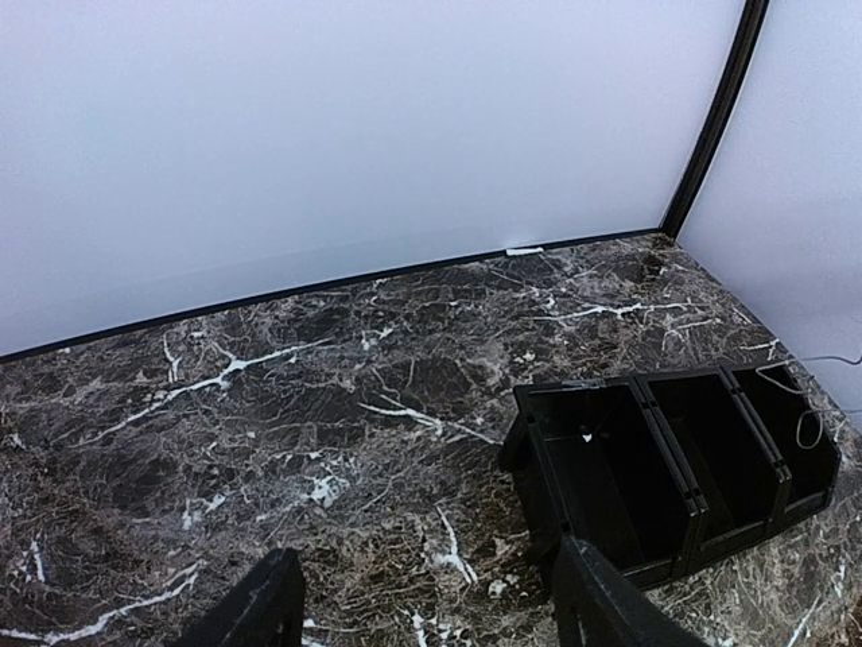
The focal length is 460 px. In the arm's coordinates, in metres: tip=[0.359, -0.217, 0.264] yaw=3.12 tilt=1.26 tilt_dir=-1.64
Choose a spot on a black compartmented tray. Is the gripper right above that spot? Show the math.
Black compartmented tray: pixel (587, 457)
Going straight down, the gripper lands: below the image
Error right in the image ~ 0.188 m
Error up in the image ~ 0.185 m
Image right, in the arm's axes = (cos(yaw), sin(yaw)) = (cos(3.12), sin(3.12)) = (-1.000, 0.022)
Image up, in the arm's axes = (-sin(yaw), cos(yaw)) = (-0.022, -1.000)
Move = error right * image right + error up * image up = 0.188 * (-1.000, 0.022) + 0.185 * (-0.022, -1.000) = (-0.192, -0.181) m
Target = tip + move = (0.359, -0.217) + (-0.192, -0.181) = (0.167, -0.398) m
Length of the move = sqrt((-0.192)**2 + (-0.181)**2) = 0.264 m
Lined up (within 0.02 m)? 0.264 >= 0.02, so no
